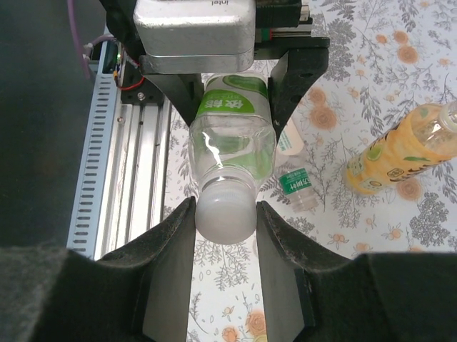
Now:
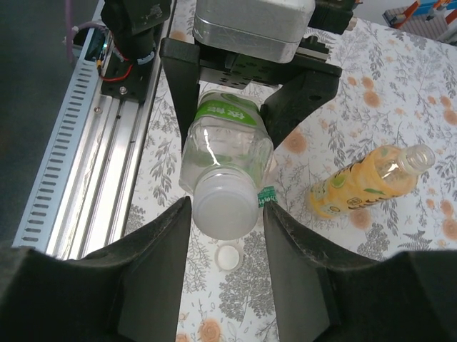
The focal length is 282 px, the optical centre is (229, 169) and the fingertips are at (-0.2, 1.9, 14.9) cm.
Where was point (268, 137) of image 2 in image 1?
[269, 122]
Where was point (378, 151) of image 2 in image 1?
[415, 113]
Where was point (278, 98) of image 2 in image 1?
[277, 75]
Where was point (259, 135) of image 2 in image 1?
[257, 123]
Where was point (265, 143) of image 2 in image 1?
[265, 131]
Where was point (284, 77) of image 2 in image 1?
[276, 53]
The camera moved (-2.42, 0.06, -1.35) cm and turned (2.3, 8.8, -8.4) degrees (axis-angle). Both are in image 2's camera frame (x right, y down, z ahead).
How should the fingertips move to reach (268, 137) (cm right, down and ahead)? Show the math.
In image 1: (269, 122)
Lens distortion: small
Corrected for the turn = (269, 122) rotated by (-2.3, -8.8, 8.4) degrees = (231, 137)
Shift in x = 231 - 268 = -37 px
Pixels from centre = 231 - 229 = 2 px
Depth = (focal length * move right - pixels from centre * move ahead) / shift = (282 * (-2.42) - 2 * (-1.35)) / (-37) = (-682.44 - (-2.7)) / (-37) = -679.74 / (-37) = 18.4 cm
Right of the camera = (x - centre x) * depth / focal length = (268 - 229) * 18.4 / 282 = 2.5 cm
Down from the camera = (y - centre y) * depth / focal length = (137 - 169) * 18.4 / 282 = -2.1 cm
Offset = (right, down, depth) - fingertips = (2.5, -2.1, 18.4) - (-0.2, 1.9, 14.9) = (2.7, -4.0, 3.5) cm
Would the fingertips close on that exact spot? no
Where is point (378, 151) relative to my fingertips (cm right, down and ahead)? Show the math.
In image 1: (415, 113)
Lens distortion: small, but there's too little parallax to triangulate reliably
Depth: about 32.5 cm
Right of the camera = (x - centre x) * depth / focal length = (378 - 229) * 32.5 / 282 = 17.2 cm
Down from the camera = (y - centre y) * depth / focal length = (151 - 169) * 32.5 / 282 = -2.1 cm
Offset = (right, down, depth) - fingertips = (17.2, -2.1, 32.5) - (-0.2, 1.9, 14.9) = (17.4, -4.0, 17.6) cm
Would the fingertips close on that exact spot? no
